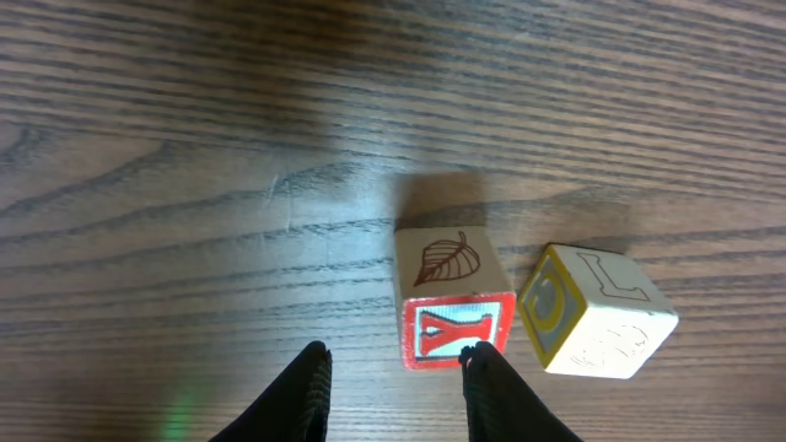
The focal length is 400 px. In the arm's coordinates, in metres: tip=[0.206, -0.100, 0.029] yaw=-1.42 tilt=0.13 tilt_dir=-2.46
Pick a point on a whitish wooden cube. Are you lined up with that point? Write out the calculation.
Whitish wooden cube: at (455, 289)
Going straight down, the gripper lands at: (384, 280)
Gap right in the picture: about 0.017 m
Gap up in the picture: about 0.010 m (as if seen from straight overhead; perspective puts the point's pixel below the landing spot)
Picture right, in the arm's axes = (cos(yaw), sin(yaw)) = (cos(-1.42), sin(-1.42)) = (0.150, -0.989)
Picture up, in the arm's axes = (-sin(yaw), cos(yaw)) = (0.989, 0.150)
Move = gap right * picture right + gap up * picture up = 0.017 * (0.150, -0.989) + 0.010 * (0.989, 0.150) = (0.012, -0.015) m
New position = tip + move = (0.206, -0.100) + (0.012, -0.015) = (0.218, -0.115) m
Length of the move = sqrt(0.012^2 + (-0.015)^2) = 0.019 m
Lined up (within 0.02 m)? 0.019 < 0.02, so yes
